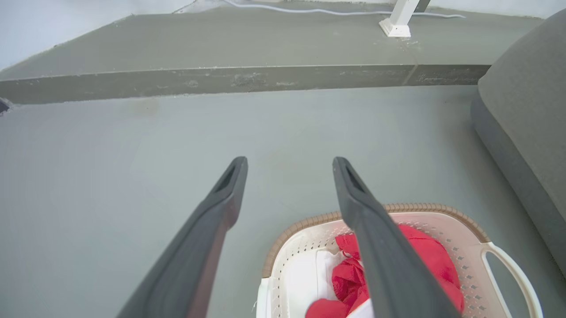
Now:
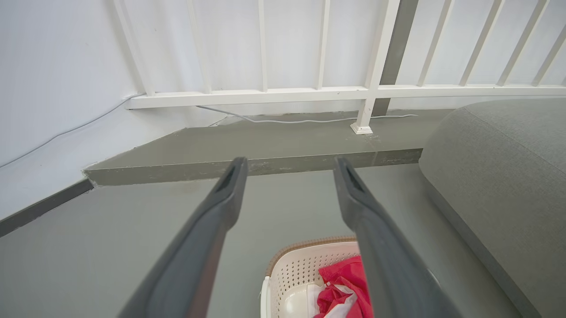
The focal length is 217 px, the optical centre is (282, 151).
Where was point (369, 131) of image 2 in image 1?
[407, 34]
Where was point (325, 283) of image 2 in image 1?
[342, 252]
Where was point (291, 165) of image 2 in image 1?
[294, 79]
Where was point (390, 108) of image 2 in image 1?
[430, 5]
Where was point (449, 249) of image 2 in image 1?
[494, 204]
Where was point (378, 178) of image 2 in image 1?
[411, 102]
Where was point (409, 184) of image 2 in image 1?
[450, 114]
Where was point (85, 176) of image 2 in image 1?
out of view
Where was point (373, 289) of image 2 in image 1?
on the gripper
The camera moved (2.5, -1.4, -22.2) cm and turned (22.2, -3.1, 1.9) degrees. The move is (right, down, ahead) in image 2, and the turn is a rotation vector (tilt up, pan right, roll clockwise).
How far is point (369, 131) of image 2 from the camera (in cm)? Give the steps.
Same point in image 1: (407, 34)
Lens distortion: small
With the camera's turn undone = (407, 34) rotated by (-22.2, 3.1, -1.9) degrees = (405, 122)
Parallax in x = 405 − 369 = 36 px
Pixels from centre = 405 − 282 = 123 px
Depth = (focal length × move right − pixels from centre × move ahead) ÷ parallax = (217 × 2.5 − 123 × (-22.2)) ÷ 36 = (542.5 − (-2730.6)) ÷ 36 = 3273.1 ÷ 36 = 90.9 cm
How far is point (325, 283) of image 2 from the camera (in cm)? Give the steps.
Same point in image 1: (342, 252)
Lens distortion: small
With the camera's turn undone = (342, 252) rotated by (-22.2, 3.1, -1.9) degrees = (384, 386)
Parallax in y = 386 − 283 = 103 px
Pixels from centre = 386 − 151 = 235 px
Depth = (focal length × move down − pixels from centre × move ahead) ÷ parallax = (217 × (-1.4) − 235 × (-22.2)) ÷ 103 = (-303.8 − (-5217)) ÷ 103 = 4913.2 ÷ 103 = 47.7 cm
